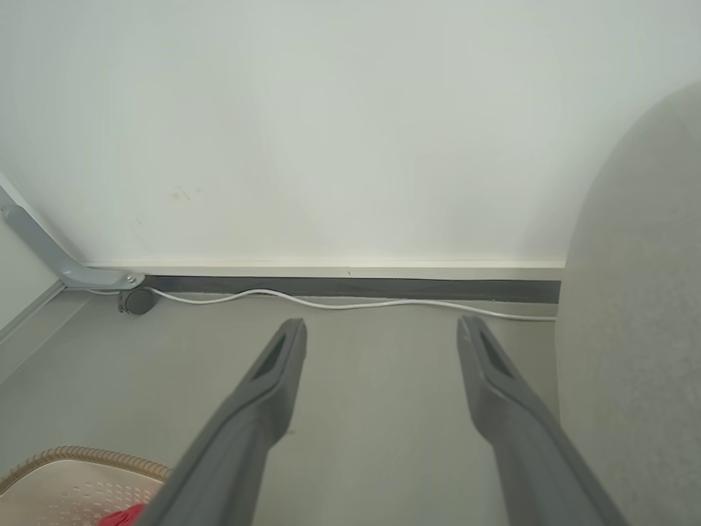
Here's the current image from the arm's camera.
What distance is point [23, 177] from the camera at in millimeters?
736 mm

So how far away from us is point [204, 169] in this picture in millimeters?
599 mm

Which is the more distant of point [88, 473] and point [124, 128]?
point [124, 128]

